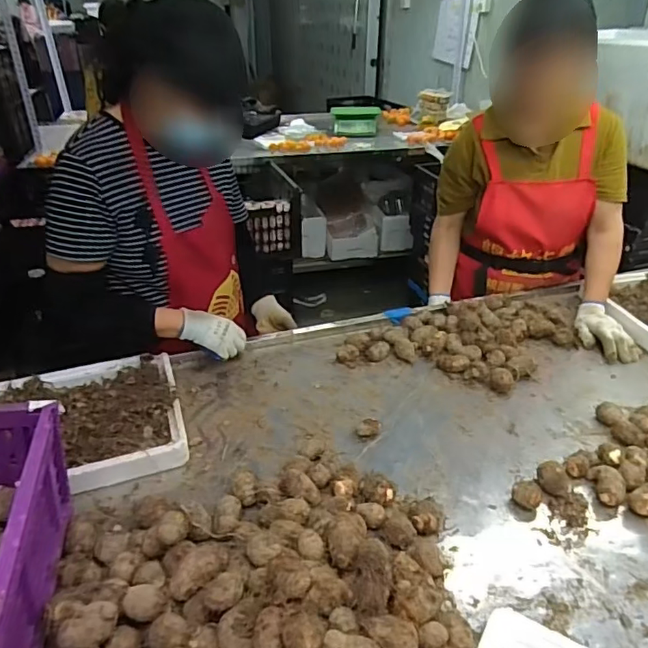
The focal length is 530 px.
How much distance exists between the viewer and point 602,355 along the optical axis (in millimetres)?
1179

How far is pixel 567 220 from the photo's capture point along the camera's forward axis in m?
1.273

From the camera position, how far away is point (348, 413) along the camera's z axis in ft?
3.299

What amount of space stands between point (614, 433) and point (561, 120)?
2.303 feet

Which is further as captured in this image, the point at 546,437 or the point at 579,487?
the point at 546,437

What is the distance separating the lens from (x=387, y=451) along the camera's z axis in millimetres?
926

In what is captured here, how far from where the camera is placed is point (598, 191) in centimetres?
123.9

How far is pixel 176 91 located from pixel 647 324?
3.689ft

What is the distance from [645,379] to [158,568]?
3.307ft

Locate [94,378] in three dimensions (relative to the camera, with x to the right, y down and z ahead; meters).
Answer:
(-0.447, 0.106, 1.025)

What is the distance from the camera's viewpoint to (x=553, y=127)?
1.201 metres

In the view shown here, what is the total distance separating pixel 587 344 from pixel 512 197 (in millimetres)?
392

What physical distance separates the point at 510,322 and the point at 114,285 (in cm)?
87.1

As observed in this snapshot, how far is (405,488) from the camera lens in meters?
0.852

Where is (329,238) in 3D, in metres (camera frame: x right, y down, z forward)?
(0.029, -0.478, 2.956)

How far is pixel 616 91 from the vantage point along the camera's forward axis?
1394 millimetres

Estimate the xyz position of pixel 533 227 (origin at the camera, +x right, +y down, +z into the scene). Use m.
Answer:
(0.516, -0.238, 1.295)

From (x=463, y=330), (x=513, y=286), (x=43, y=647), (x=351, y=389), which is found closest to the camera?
(x=43, y=647)

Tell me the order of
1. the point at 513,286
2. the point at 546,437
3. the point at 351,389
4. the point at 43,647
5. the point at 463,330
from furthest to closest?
the point at 513,286, the point at 463,330, the point at 351,389, the point at 546,437, the point at 43,647

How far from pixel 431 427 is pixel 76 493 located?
2.002 feet

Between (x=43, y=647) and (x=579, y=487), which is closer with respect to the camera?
(x=43, y=647)

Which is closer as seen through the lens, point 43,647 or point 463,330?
point 43,647

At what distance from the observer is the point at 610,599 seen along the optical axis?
70.0cm
